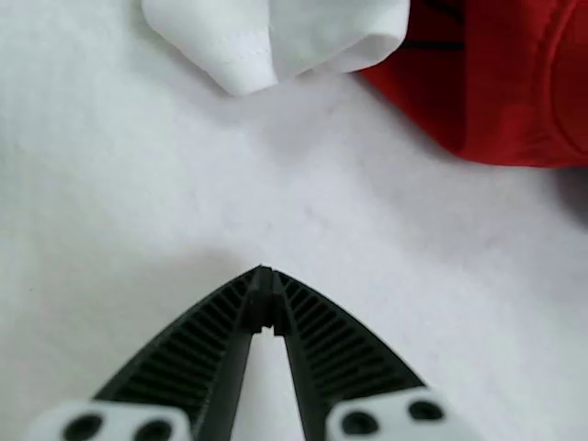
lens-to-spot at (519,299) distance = 13.9 centimetres.
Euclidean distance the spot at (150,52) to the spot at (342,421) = 14.1 centimetres.
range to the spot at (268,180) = 14.6 centimetres.
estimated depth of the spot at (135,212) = 14.5 centimetres.
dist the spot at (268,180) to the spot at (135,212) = 4.8 centimetres.
